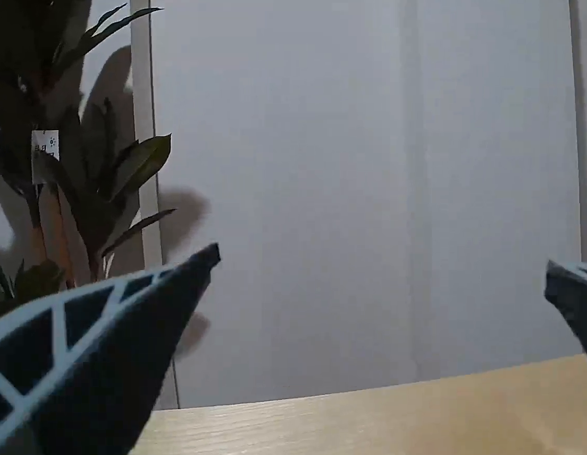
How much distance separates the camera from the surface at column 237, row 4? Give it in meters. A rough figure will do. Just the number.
1.6
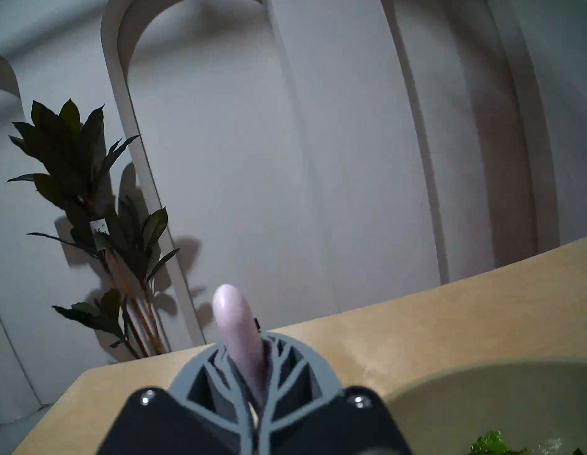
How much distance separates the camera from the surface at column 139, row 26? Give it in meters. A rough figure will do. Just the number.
1.5
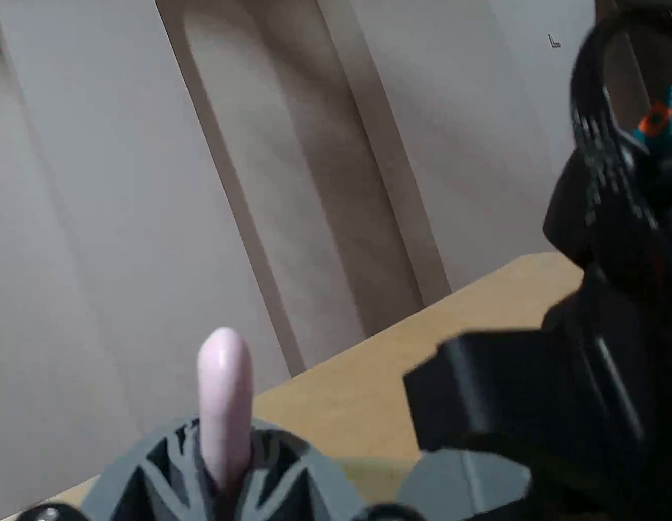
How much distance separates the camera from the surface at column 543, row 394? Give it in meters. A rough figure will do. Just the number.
0.1
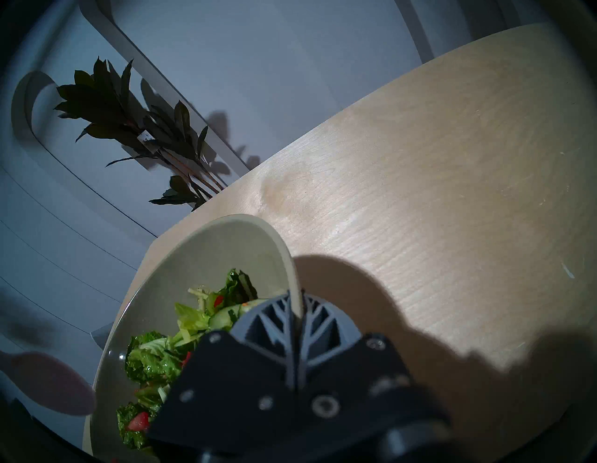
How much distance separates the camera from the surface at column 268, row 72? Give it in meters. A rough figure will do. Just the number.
1.4
